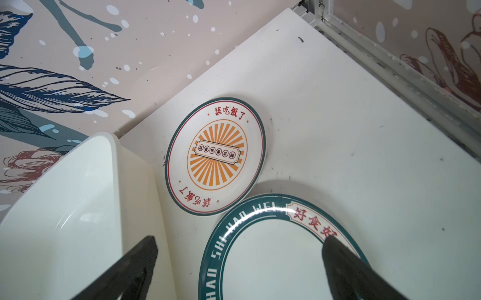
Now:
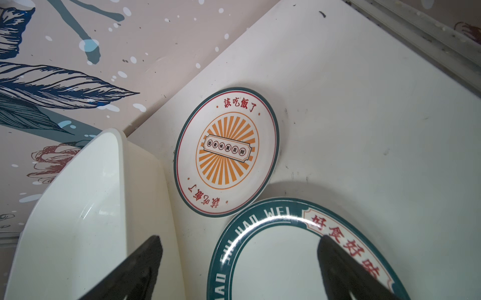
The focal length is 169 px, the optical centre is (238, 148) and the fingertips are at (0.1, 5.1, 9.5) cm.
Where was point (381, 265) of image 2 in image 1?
[351, 245]
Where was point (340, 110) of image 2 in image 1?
[316, 119]
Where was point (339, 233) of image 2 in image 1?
[317, 222]
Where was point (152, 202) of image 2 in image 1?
[144, 203]
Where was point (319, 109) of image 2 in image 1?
[299, 118]
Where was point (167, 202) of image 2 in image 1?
[158, 206]
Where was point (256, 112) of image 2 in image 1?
[245, 120]
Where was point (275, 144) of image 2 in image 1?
[262, 148]
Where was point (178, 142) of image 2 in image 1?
[170, 147]
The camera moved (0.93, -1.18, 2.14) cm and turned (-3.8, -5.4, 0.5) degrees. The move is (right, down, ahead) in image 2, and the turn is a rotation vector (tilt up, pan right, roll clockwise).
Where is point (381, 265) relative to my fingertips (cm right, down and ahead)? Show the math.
Same point in image 1: (351, 245)
Lens distortion: small
Corrected for the turn = (351, 245) rotated by (3.8, 5.4, -0.5) degrees = (372, 236)
Disparity in y = 236 - 265 = -29 px
Pixels from centre = 236 - 148 = 88 px
Depth = (focal length × move down - pixels from centre × move ahead) / disparity = (169 × (-1.18) - 88 × 2.14) / (-29) = (-199.42 - 188.32) / (-29) = -387.74 / (-29) = 13.4 cm
Right of the camera ≈ 11.4 cm
Down from the camera ≈ 8.8 cm
Offset = (right, down, depth) - fingertips = (11.4, 8.8, 13.4) - (0.1, 5.1, 9.5) = (11.3, 3.7, 3.9) cm
Between the fingers? no
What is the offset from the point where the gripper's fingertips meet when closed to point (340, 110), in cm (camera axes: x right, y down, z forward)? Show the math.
Same point in image 1: (316, 119)
Lens distortion: small
Corrected for the turn = (316, 119) rotated by (3.8, 5.4, -0.5) degrees = (337, 105)
Disparity in y = 105 - 110 = -5 px, too small to triangulate
Depth by eye ≈ 19.5 cm
Right of the camera ≈ 11.7 cm
Down from the camera ≈ -4.1 cm
Offset = (right, down, depth) - fingertips = (11.7, -4.1, 19.5) - (0.1, 5.1, 9.5) = (11.6, -9.2, 10.0) cm
Between the fingers? no
